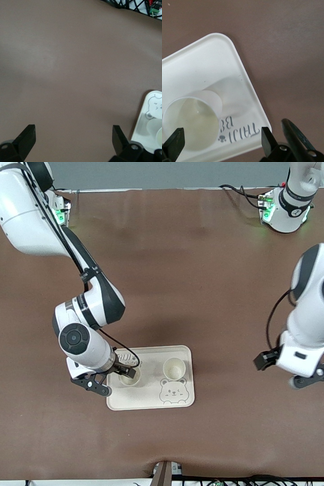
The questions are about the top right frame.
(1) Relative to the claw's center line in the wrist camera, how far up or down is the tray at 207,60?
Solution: The gripper's vertical error to the tray at 207,60, expressed in its own frame, is 0.088 m up.
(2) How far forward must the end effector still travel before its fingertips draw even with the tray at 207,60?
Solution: The forward offset of the tray at 207,60 from the gripper's fingertips along the gripper's pointing direction is 0.079 m.
